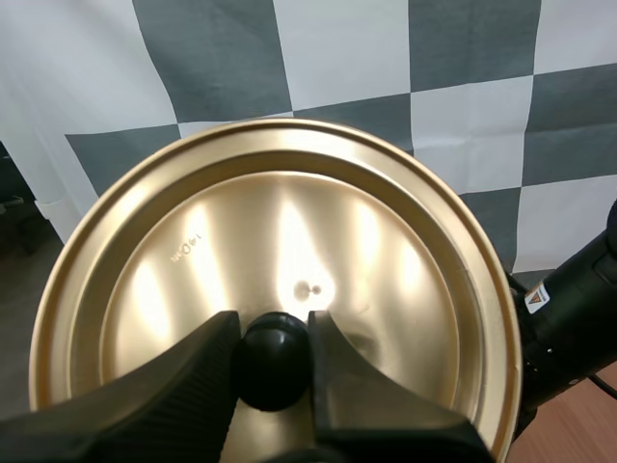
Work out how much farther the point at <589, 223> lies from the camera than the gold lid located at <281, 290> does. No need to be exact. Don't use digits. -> forty-two centimetres
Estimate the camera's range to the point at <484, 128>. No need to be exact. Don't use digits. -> fifty-one centimetres
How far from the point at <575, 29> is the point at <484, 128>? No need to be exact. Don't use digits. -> fifteen centimetres
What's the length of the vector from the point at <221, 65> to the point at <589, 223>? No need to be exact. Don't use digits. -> fifty-eight centimetres
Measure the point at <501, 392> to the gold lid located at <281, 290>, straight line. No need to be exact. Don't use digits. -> nine centimetres
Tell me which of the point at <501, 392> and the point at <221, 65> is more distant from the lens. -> the point at <221, 65>
